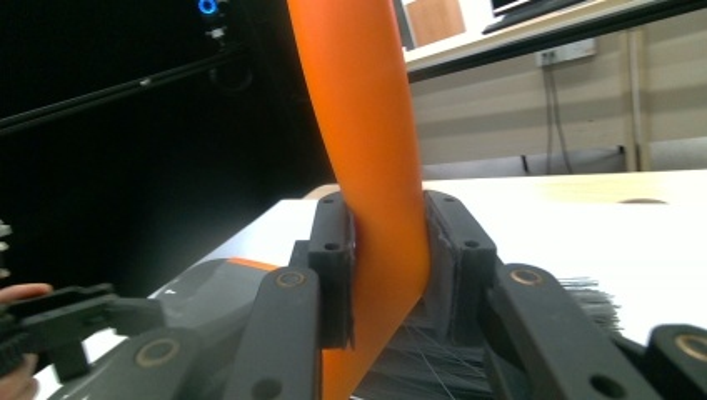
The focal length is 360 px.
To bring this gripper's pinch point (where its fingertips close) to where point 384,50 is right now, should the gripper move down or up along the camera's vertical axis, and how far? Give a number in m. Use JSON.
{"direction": "up", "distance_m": 0.039}

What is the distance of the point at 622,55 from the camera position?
1.130 m

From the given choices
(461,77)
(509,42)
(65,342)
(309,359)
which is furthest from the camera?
(461,77)

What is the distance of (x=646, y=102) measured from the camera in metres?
1.158

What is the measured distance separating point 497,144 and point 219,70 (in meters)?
1.143

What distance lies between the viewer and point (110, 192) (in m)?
1.138

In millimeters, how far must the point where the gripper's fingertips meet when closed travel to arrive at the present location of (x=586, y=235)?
285

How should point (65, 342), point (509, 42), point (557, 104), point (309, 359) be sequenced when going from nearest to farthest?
point (309, 359), point (65, 342), point (509, 42), point (557, 104)

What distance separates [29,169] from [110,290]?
1068 mm

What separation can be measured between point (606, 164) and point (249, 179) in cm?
139.0

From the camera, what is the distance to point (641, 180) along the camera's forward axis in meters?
0.389

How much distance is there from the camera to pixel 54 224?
40.90 inches

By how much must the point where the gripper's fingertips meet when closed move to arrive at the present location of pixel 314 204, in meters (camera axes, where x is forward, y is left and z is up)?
(0.512, 0.075, -0.002)

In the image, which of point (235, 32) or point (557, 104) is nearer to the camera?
point (557, 104)

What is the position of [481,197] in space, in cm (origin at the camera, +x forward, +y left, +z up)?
(47.4, -16.8, 0.2)

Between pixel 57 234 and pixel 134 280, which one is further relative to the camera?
pixel 134 280

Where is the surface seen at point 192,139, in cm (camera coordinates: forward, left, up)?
(132.7, 58.8, 22.0)

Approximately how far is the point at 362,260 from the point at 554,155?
148.8 cm

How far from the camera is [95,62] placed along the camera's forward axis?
112.8cm

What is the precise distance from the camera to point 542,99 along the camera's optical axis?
129.0cm

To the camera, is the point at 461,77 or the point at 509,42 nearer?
the point at 509,42

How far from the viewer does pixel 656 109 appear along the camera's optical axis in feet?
3.779

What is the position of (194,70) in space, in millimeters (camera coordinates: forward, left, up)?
(1334, 586, 475)

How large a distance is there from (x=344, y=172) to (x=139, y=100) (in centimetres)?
136.9

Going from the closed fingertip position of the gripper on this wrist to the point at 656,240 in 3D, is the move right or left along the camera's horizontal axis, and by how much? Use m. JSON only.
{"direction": "right", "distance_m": 0.231}

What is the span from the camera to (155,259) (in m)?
1.226

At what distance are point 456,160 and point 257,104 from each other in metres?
0.892
